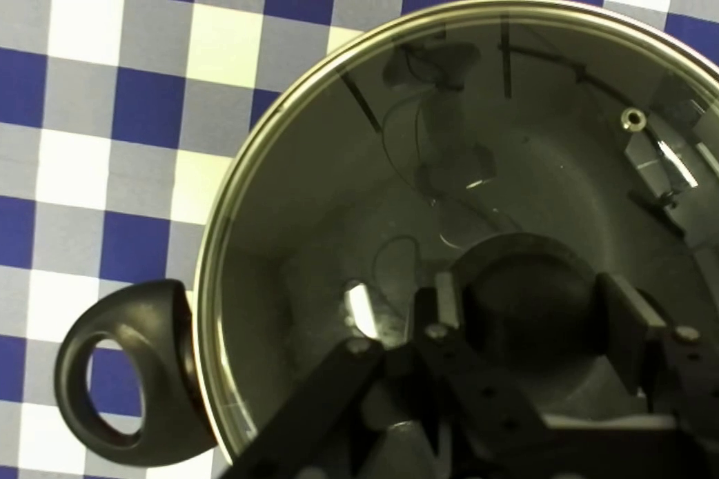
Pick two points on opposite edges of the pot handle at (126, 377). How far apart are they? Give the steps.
True span: about 7.8 cm
Endpoints: (112, 293), (142, 466)
Span in the image = sqrt((142 - 112)^2 + (466 - 293)^2) = 176 px
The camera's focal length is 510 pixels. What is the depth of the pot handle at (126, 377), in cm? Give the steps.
Distance from the camera = focal length * true span / span in the image = 510 * 7.8 / 176 = 22.6 cm
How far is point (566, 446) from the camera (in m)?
0.08
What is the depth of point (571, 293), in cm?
15.4
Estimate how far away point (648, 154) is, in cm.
20.6
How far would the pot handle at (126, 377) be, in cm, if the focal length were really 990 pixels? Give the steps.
Distance from the camera = focal length * true span / span in the image = 990 * 7.8 / 176 = 43.9 cm
